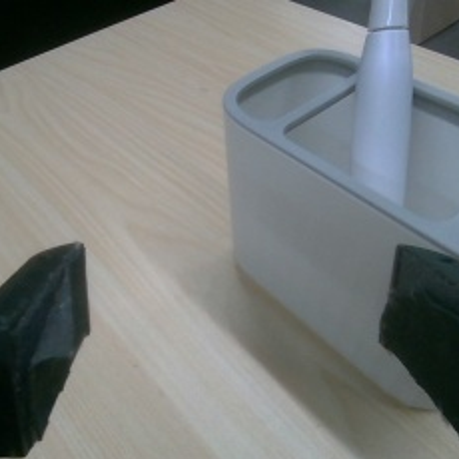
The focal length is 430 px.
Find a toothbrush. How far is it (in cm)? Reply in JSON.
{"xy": [384, 74], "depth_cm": 17.8}
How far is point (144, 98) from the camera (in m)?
0.404
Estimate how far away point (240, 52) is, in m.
0.445
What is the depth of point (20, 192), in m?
0.333
